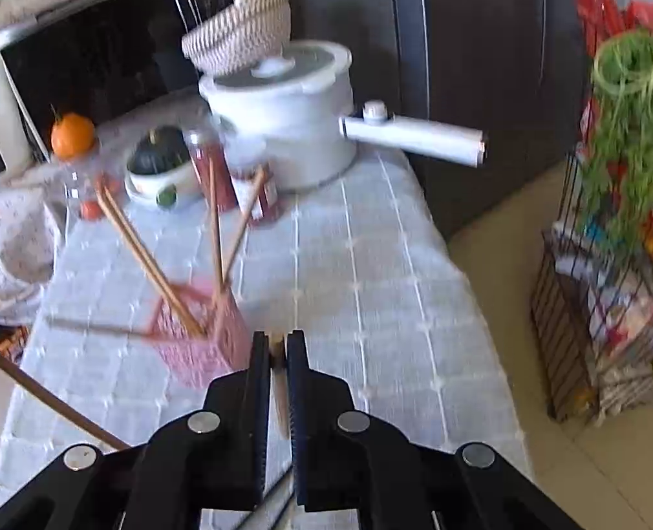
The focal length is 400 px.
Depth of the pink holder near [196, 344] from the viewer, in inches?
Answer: 13.2 in
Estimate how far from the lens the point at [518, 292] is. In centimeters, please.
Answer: 82.6 cm
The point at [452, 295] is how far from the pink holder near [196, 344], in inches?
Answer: 11.5 in
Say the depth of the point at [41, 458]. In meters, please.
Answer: 0.340 m
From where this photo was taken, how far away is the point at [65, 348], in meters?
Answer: 0.457 m
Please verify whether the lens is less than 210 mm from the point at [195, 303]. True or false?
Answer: false
